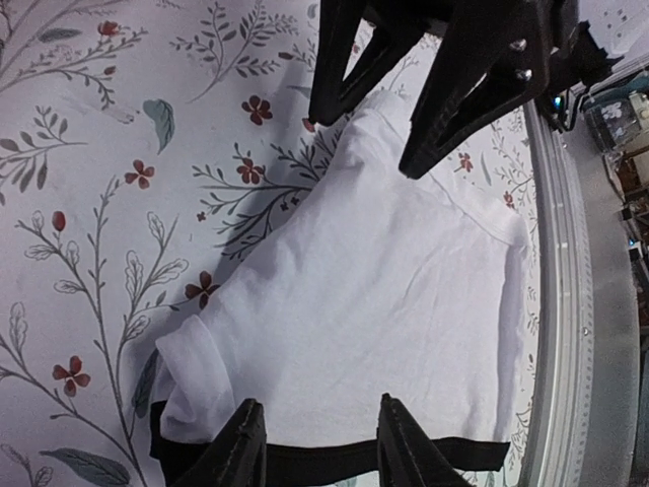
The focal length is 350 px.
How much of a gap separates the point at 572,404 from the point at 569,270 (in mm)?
148

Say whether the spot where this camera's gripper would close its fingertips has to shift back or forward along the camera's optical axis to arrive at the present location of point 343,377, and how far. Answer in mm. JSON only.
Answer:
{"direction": "forward", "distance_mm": 46}

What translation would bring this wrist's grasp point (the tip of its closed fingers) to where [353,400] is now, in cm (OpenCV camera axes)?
(1.4, 1.8, 4.6)

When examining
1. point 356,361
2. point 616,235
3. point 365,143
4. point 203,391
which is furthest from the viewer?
point 616,235

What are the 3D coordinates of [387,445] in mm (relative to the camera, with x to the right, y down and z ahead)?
(17, 52, 75)

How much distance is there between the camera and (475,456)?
15.8cm

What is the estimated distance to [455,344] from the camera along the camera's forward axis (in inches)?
7.07

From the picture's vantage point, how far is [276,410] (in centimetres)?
12.0

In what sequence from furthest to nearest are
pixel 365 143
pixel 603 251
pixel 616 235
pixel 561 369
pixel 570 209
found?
pixel 616 235
pixel 603 251
pixel 570 209
pixel 561 369
pixel 365 143

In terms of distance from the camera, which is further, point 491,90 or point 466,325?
point 466,325

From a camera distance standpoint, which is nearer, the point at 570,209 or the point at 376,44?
the point at 376,44

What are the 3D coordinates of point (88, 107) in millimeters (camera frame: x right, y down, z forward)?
(-102, -57, 120)

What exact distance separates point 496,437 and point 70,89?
29.1cm

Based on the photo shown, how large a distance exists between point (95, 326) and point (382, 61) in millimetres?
168

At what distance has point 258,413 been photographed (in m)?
0.083

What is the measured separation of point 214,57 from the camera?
159 mm

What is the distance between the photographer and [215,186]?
14.3 cm

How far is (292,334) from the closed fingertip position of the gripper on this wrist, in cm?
3.9

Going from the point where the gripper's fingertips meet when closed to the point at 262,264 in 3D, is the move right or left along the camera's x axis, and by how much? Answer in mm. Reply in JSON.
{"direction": "left", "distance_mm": 22}

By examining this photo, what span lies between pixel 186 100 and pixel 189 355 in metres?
0.113

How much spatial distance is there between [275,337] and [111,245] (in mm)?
72

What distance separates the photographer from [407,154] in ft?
0.374

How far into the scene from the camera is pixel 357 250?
0.153 m

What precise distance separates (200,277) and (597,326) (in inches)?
18.68

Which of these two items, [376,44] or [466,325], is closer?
[376,44]

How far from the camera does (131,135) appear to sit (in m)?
0.128

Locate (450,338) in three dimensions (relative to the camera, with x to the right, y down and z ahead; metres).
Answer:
(0.072, 0.056, 0.179)
